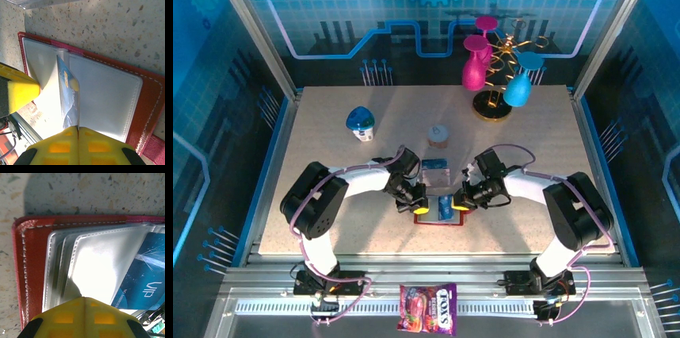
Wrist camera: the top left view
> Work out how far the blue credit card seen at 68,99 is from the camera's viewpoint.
102 mm
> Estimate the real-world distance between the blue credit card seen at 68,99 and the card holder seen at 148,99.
54 mm
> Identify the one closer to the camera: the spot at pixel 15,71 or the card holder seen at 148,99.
the card holder seen at 148,99
